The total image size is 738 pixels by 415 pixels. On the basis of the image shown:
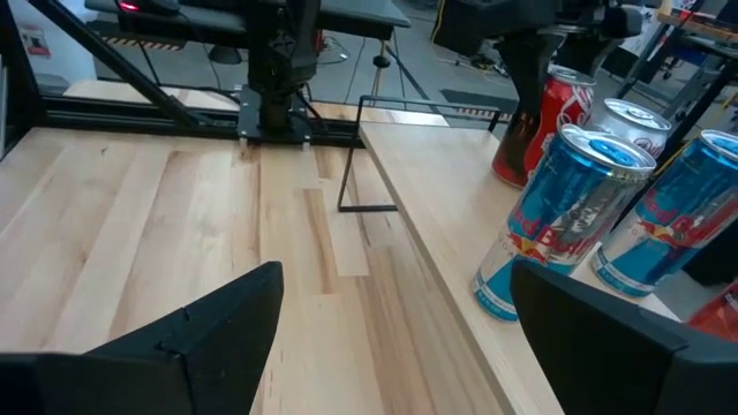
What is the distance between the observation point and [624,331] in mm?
66

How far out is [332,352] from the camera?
0.383 meters

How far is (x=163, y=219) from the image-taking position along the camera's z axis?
474 mm

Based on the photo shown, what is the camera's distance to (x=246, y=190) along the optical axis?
55.2 centimetres

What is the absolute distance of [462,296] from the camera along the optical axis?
28.1 centimetres

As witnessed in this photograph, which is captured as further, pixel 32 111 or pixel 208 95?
pixel 208 95

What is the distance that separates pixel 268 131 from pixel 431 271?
0.445 metres

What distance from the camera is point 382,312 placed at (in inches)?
17.07

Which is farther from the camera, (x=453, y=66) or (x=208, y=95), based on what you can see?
(x=453, y=66)

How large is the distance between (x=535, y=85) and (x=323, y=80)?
2.907m

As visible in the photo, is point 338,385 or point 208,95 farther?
point 208,95

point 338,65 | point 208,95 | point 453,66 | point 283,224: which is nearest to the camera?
point 283,224

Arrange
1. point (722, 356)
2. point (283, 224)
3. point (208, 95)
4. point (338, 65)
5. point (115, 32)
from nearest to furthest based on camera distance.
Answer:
point (722, 356), point (283, 224), point (208, 95), point (115, 32), point (338, 65)

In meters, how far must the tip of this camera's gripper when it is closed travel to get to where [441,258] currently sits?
0.208

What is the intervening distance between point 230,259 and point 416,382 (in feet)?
0.828

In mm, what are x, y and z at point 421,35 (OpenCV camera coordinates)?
(724, -2274, 4862)

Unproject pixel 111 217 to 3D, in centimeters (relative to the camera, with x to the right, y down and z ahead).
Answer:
(-31.5, 1.0, 45.9)

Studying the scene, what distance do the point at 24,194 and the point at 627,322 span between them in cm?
61.1

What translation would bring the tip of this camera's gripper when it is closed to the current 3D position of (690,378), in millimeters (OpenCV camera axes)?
(37, 6, -54)

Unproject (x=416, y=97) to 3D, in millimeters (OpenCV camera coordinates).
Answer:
(435, -959, 3199)

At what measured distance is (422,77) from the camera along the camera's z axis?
11.791ft

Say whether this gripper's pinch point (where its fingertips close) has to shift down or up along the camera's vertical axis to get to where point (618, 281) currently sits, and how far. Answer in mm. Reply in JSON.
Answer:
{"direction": "down", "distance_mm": 43}

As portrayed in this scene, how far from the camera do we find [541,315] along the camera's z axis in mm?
91

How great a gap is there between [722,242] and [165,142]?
2.467 metres

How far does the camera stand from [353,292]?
449mm

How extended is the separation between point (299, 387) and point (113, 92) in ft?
2.086

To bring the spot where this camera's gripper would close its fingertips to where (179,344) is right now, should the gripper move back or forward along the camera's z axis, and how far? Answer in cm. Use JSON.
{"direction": "back", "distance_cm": 4.8}
